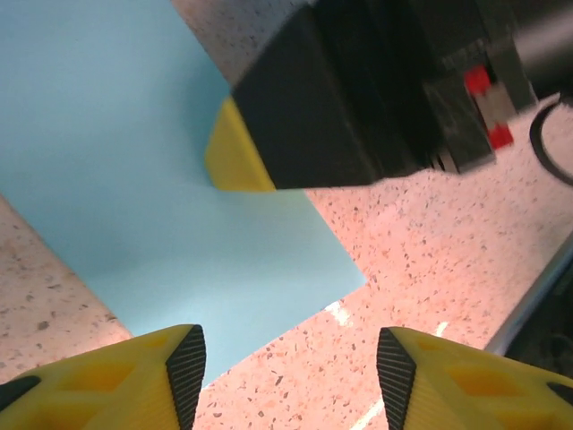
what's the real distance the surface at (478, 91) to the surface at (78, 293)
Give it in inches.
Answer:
6.2 in
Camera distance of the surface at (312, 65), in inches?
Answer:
4.1 in
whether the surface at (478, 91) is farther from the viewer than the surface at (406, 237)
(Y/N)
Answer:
N
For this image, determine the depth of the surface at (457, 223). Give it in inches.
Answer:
9.6 in
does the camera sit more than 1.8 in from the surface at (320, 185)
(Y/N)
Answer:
Y
